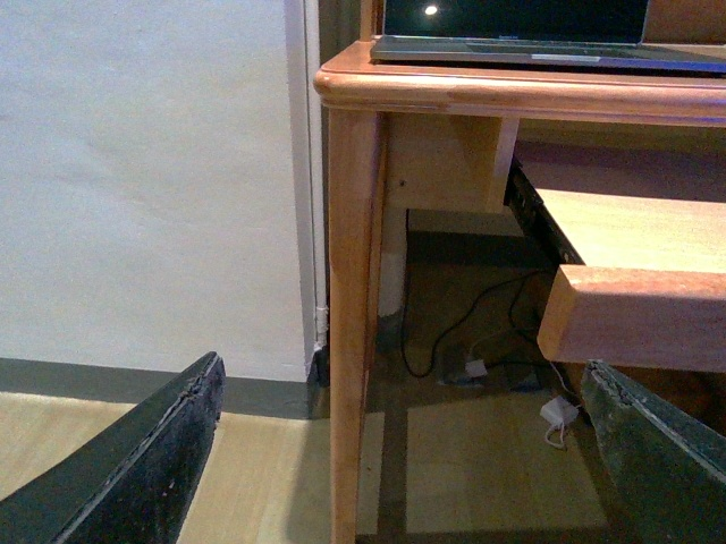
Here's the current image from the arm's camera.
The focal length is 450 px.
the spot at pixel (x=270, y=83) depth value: 63.3 cm
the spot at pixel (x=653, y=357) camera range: 20.6 cm
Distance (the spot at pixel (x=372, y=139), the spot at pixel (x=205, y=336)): 64.3 cm
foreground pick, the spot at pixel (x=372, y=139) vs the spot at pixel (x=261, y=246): the spot at pixel (x=372, y=139)
